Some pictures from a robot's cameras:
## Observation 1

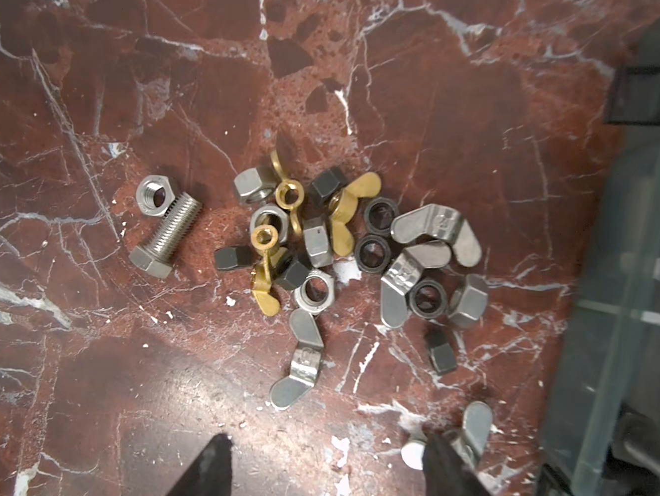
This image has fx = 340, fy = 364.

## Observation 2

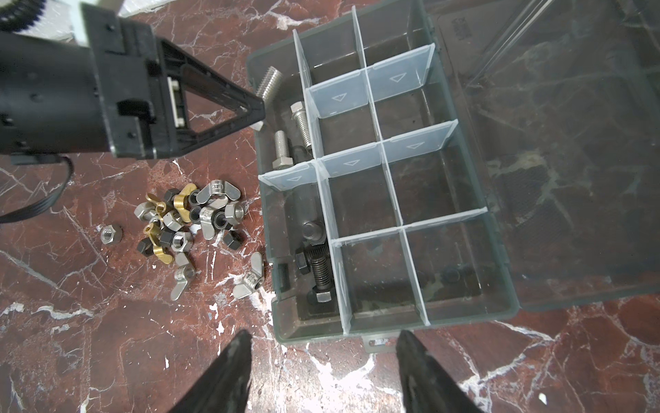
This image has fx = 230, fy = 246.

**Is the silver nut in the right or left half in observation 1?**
right

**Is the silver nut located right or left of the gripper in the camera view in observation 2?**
left

